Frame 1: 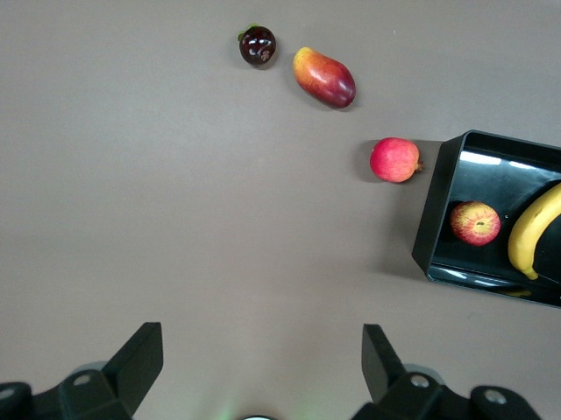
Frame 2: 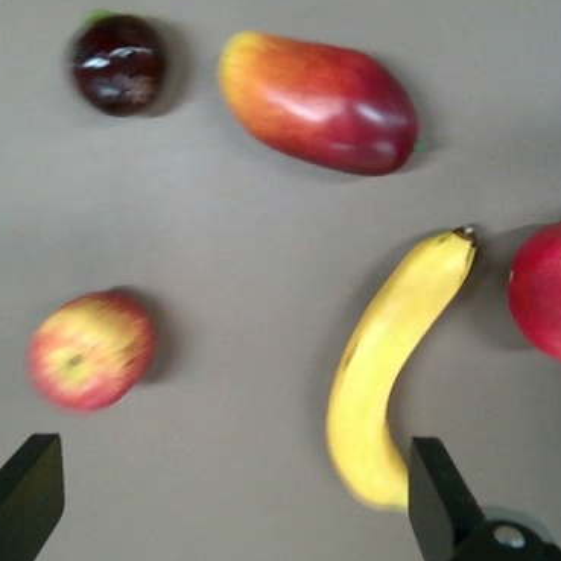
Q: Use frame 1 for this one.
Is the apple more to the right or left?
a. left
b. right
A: b
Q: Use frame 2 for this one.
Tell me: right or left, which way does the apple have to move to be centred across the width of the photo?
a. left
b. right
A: b
